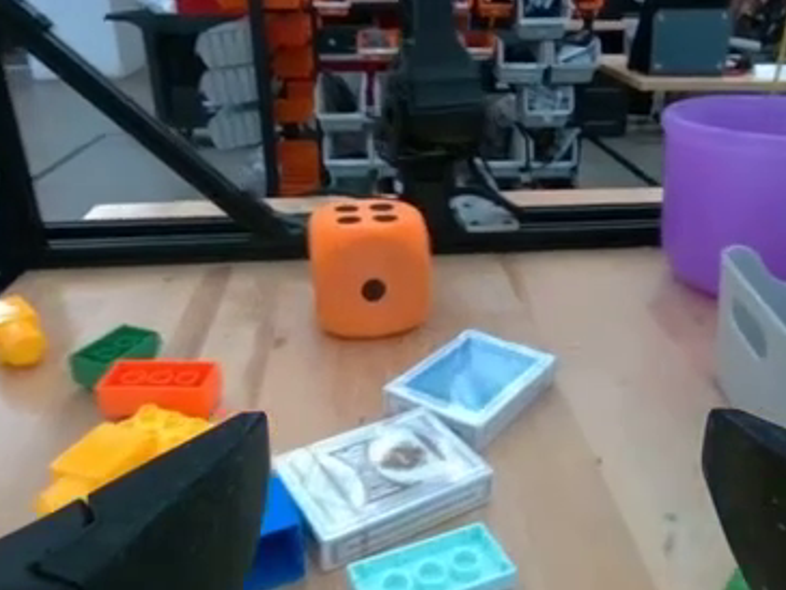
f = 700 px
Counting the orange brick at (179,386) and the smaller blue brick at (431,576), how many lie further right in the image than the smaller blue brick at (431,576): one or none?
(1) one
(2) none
2
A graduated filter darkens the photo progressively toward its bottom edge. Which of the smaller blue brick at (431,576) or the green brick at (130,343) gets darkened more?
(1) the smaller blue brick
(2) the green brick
1
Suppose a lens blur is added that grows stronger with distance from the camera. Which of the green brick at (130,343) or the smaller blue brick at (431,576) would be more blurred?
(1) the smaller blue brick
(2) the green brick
2
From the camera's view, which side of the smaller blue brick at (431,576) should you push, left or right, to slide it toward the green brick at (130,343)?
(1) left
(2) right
2
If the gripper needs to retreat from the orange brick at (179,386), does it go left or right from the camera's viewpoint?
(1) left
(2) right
2
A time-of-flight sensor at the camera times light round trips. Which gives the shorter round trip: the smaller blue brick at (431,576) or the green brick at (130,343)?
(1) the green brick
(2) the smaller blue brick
2
